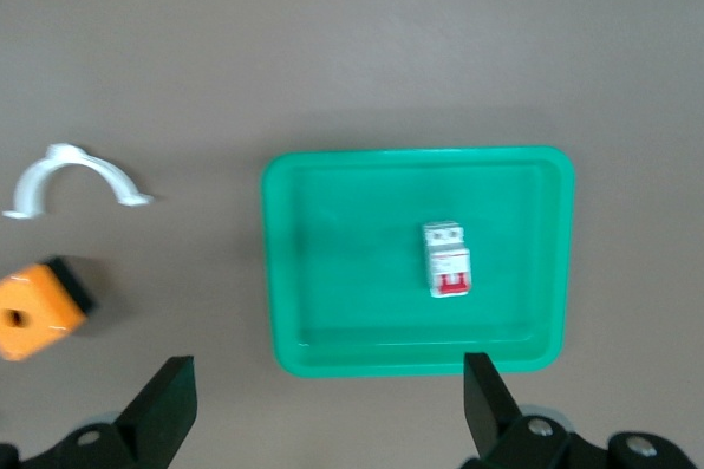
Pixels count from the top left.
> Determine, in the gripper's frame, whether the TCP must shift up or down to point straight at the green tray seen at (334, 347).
Down
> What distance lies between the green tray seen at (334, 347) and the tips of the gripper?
About 40.5 centimetres
